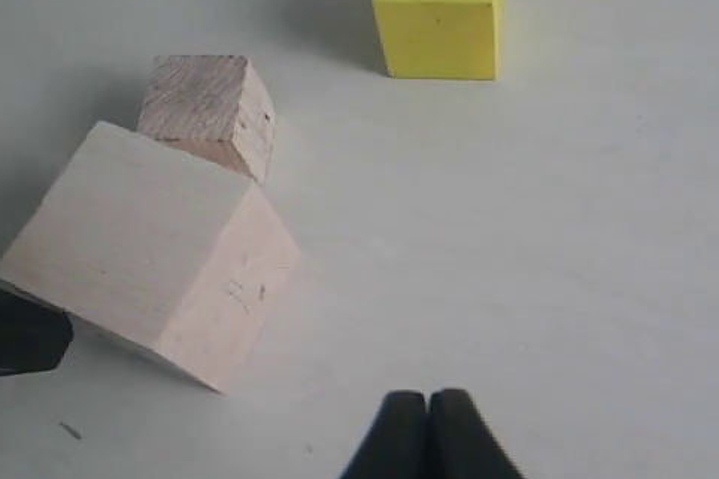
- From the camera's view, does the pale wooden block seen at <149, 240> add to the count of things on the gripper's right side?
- No.
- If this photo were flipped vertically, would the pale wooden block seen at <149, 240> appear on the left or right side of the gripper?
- Left.
